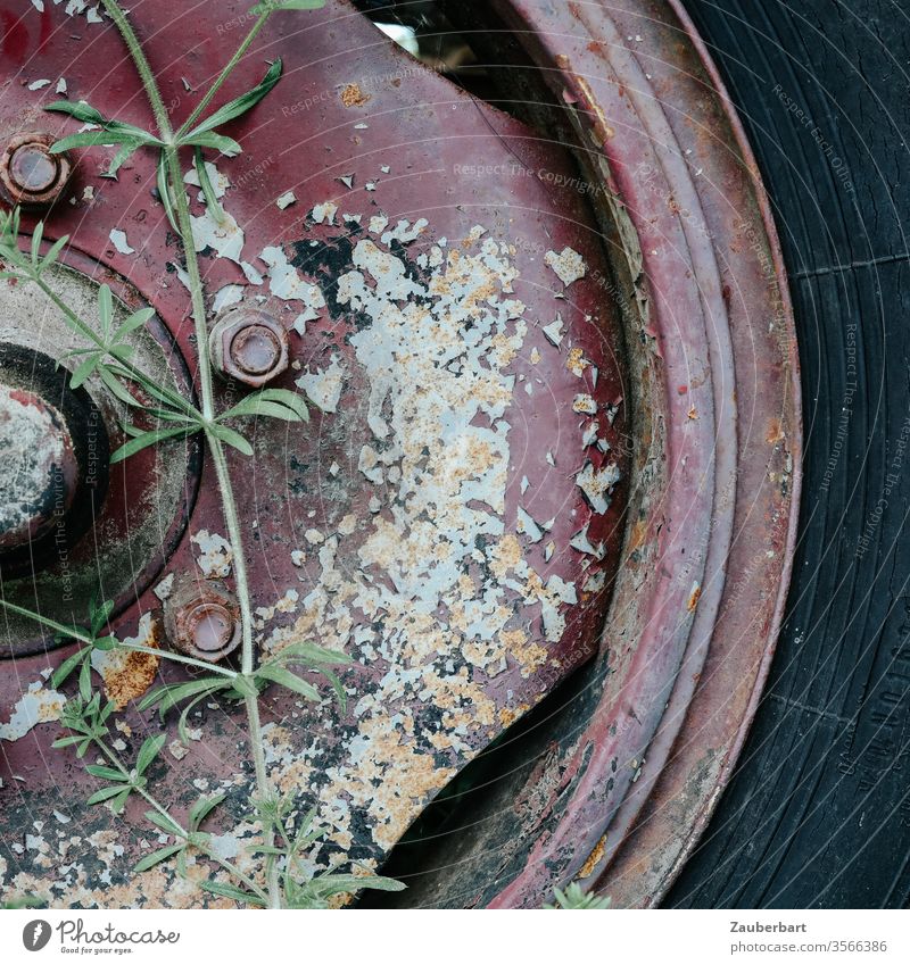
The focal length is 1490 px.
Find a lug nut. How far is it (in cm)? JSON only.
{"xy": [203, 621], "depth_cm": 60.3}
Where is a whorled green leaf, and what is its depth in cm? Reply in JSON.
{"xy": [336, 887], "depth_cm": 57.5}
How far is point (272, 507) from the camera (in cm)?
61.6
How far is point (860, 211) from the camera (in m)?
0.591
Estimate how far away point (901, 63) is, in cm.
58.4
